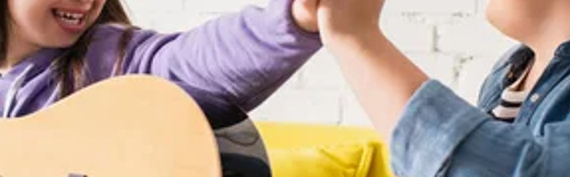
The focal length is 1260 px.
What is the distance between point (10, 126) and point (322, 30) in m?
0.56

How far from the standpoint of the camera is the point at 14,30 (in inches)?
68.7

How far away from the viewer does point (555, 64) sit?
4.01ft

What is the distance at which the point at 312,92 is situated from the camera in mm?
2651

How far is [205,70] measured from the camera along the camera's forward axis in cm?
148

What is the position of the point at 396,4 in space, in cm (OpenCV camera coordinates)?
(22, -17, 253)

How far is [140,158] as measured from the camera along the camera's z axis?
1426mm

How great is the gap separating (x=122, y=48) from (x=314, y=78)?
1032mm

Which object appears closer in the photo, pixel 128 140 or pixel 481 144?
pixel 481 144

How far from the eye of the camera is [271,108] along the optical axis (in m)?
2.70

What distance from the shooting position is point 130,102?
56.8 inches

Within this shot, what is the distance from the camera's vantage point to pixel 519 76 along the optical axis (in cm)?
140

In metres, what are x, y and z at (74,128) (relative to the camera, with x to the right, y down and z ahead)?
(-0.25, 0.05, 1.50)

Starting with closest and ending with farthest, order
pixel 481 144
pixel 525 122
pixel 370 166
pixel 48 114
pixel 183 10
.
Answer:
pixel 481 144 < pixel 525 122 < pixel 48 114 < pixel 370 166 < pixel 183 10

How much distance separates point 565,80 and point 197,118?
0.40 m

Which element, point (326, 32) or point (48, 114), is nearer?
point (326, 32)

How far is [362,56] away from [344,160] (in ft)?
3.66

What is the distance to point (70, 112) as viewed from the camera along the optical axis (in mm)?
1513

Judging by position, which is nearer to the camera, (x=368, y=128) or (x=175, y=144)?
(x=175, y=144)

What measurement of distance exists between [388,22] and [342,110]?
0.69ft

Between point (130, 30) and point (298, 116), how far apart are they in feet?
3.36

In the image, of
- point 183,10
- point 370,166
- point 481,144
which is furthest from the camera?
point 183,10

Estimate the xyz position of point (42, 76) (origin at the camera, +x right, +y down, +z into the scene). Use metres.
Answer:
(-0.32, -0.02, 1.67)
